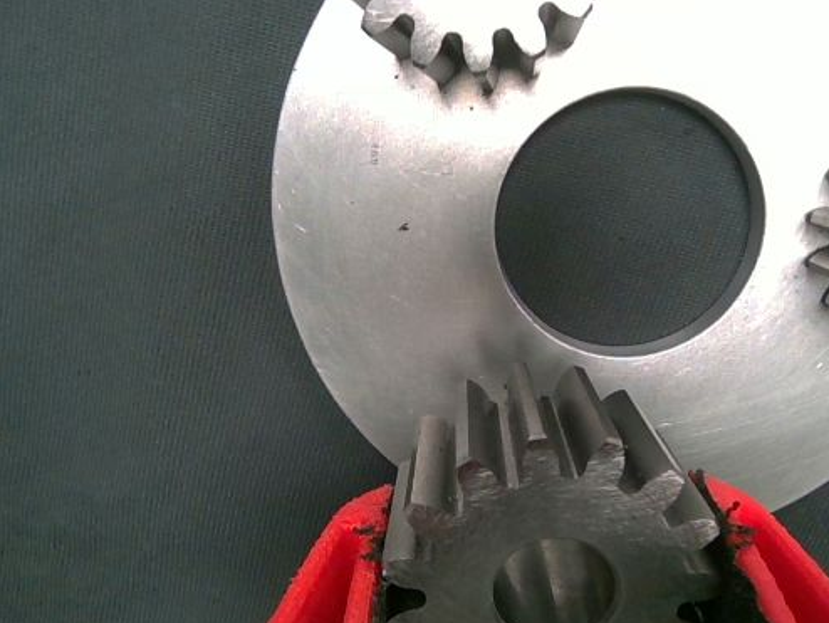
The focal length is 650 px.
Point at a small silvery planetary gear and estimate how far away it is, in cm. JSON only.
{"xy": [552, 529], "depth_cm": 7.5}
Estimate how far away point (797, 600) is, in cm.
7.1
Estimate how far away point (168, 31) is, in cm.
12.1
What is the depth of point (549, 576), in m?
0.08
